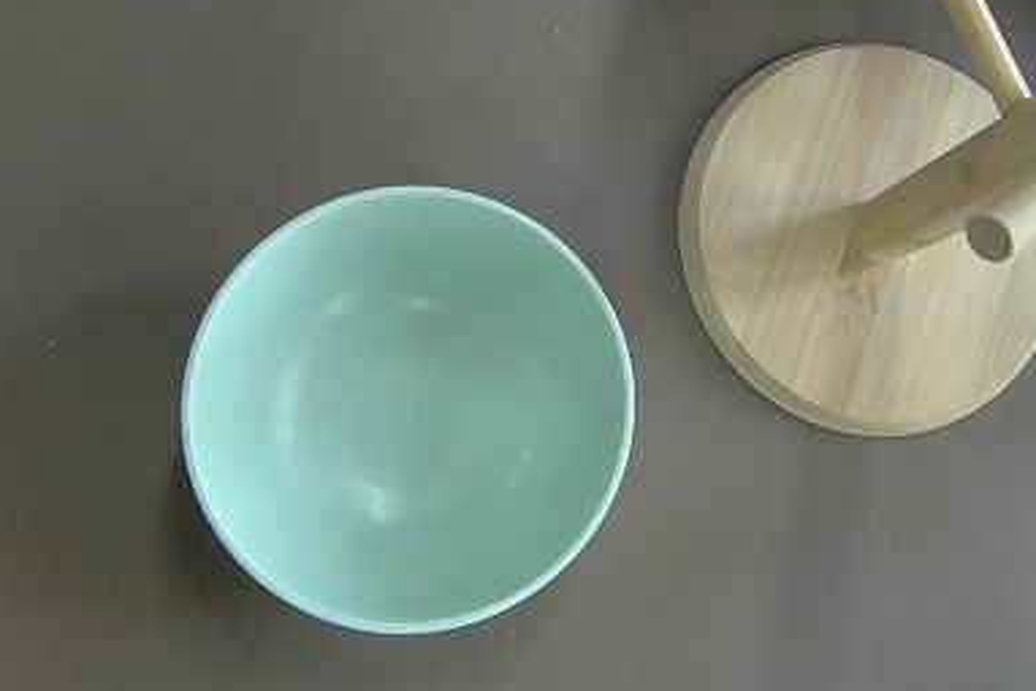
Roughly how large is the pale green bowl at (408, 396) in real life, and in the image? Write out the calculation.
Real size ~ 13.4 cm
Edge pixels: (183, 410), (633, 410)
Apparent size = 633 - 183 = 450 px
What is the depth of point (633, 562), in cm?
43.9
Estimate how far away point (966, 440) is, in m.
0.47
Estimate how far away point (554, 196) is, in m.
0.46
